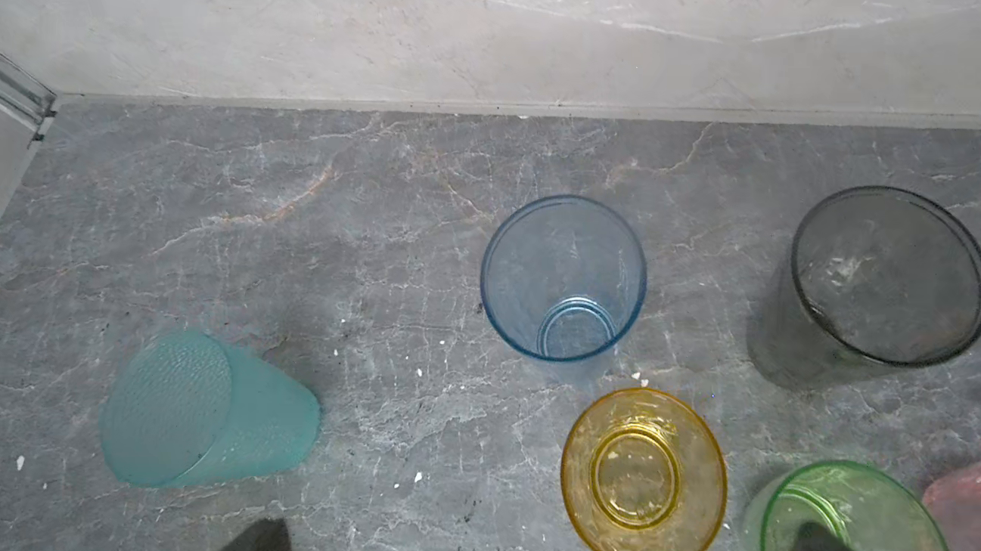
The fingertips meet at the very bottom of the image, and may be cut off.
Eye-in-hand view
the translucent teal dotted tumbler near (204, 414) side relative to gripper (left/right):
Left
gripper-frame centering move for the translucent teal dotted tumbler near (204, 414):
18.9 centimeters to the left, then 11.2 centimeters down
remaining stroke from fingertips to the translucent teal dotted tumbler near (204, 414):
15.1 centimeters
